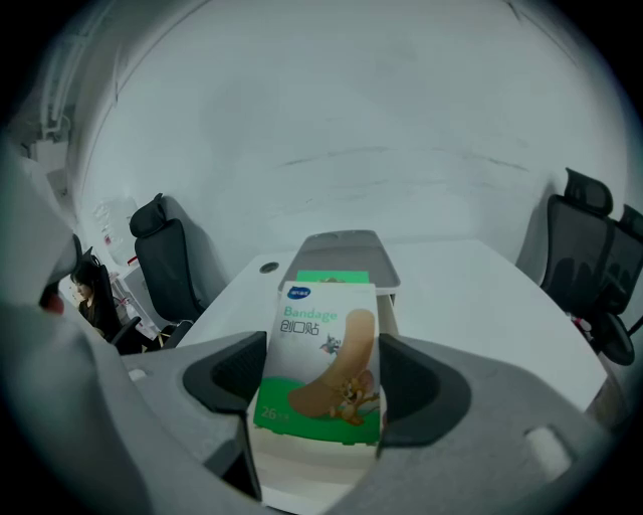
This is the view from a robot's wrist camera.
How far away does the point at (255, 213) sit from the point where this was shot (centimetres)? 54.5
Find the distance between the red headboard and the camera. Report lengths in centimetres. can't see any red headboard
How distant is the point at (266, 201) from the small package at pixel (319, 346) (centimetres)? 54.6
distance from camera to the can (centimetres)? not visible
